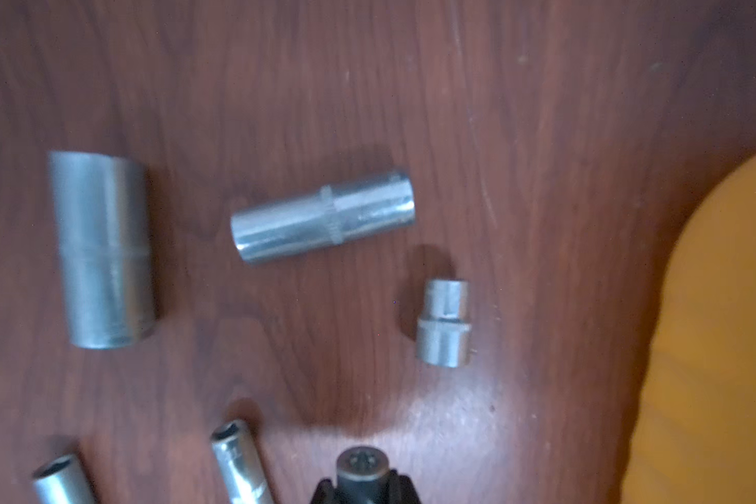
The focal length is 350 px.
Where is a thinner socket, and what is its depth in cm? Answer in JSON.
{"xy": [354, 210], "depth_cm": 8.9}
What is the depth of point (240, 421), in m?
0.114
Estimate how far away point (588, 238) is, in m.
0.104
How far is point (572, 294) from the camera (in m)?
0.108
